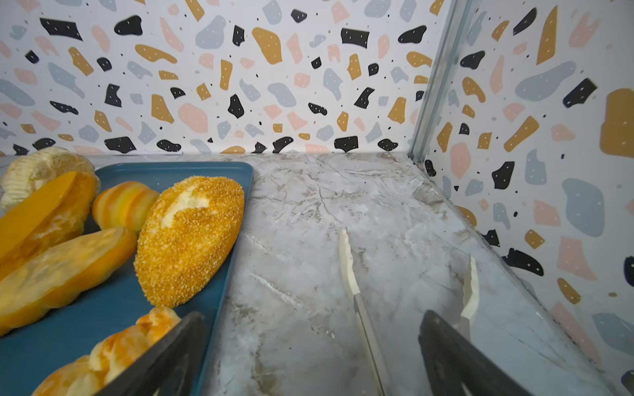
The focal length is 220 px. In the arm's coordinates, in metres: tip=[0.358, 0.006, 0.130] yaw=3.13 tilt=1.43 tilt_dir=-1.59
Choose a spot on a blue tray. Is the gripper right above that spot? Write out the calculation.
Blue tray: at (60, 345)
Going straight down, the gripper lands: below the image
Gap right in the image ≈ -0.205 m
Gap up in the image ≈ 0.039 m
Image right, in the arm's axes = (cos(yaw), sin(yaw)) = (cos(3.13), sin(3.13)) = (-1.000, 0.012)
Image up, in the arm's axes = (-sin(yaw), cos(yaw)) = (-0.012, -1.000)
Move = gap right * image right + gap up * image up = -0.205 * (-1.000, 0.012) + 0.039 * (-0.012, -1.000) = (0.205, -0.041) m
Goal = tip + move = (0.358, 0.006) + (0.205, -0.041) = (0.563, -0.035) m
Distance to move = sqrt(0.205^2 + (-0.041)^2) = 0.209 m
Lined up (within 0.02 m)? 0.209 >= 0.02, so no
